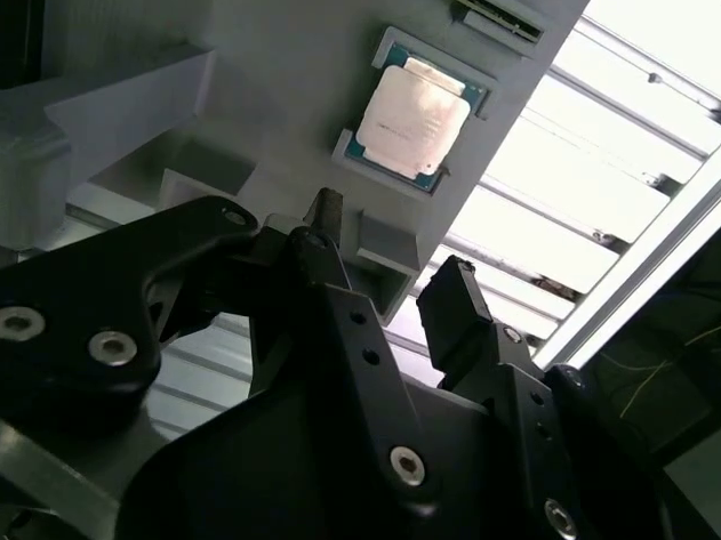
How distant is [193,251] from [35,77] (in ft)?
0.633

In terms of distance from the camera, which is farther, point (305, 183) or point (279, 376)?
point (305, 183)

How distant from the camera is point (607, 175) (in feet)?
0.780

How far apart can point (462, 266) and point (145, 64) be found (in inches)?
5.17

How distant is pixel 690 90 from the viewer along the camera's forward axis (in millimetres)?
216

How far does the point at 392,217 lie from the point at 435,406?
0.561 ft

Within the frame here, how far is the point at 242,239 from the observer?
0.342 feet

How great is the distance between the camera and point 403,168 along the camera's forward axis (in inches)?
8.59

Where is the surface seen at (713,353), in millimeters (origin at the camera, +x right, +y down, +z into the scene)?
(1039, 246, 1319)

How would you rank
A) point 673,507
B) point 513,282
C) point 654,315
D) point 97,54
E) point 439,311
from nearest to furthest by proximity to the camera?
point 673,507, point 439,311, point 97,54, point 513,282, point 654,315

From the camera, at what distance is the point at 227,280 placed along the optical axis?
104mm

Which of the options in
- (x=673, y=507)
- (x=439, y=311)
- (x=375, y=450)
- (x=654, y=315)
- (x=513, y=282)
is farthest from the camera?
(x=654, y=315)

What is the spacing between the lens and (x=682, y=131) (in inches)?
8.90

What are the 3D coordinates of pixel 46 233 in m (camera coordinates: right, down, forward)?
(-0.077, -0.009, 0.109)

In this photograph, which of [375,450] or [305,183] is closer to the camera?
[375,450]

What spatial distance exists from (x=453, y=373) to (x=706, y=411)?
5.856 ft

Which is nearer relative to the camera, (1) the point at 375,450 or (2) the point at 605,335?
(1) the point at 375,450

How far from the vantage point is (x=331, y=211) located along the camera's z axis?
132 millimetres

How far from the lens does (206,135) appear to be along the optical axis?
22.7 cm

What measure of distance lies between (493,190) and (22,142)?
208 mm

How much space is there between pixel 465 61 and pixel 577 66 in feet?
0.182

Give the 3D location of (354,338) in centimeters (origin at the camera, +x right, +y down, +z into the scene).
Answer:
(-0.1, 1.2, 8.1)

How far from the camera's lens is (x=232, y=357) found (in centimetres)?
31.3
